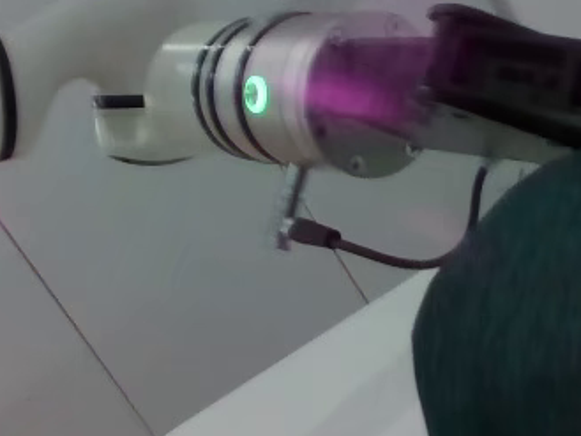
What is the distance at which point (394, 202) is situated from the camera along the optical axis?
4.861ft

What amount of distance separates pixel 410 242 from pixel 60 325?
50.2 cm

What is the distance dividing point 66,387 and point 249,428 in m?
0.934

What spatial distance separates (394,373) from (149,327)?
36.65 inches

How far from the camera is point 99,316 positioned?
1.517 metres

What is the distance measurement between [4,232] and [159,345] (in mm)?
268

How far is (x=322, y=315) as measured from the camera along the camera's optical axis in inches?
60.36

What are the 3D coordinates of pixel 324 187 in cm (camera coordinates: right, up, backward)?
(4.6, 4.1, -147.5)

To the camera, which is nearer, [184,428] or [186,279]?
[184,428]

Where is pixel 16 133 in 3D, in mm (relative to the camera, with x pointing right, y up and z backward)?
(-114, 36, -450)

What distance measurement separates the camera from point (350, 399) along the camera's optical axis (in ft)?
2.089

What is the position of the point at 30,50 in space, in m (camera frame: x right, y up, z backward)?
(-0.108, 0.070, -0.446)

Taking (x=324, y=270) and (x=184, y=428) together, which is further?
(x=324, y=270)

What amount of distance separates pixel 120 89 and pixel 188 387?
3.775 ft

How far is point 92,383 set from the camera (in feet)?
5.105

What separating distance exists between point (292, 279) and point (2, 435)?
0.475 m

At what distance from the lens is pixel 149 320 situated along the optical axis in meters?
1.524

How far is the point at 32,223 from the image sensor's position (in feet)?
4.805

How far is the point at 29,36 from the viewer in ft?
1.470

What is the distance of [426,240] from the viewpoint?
1501mm
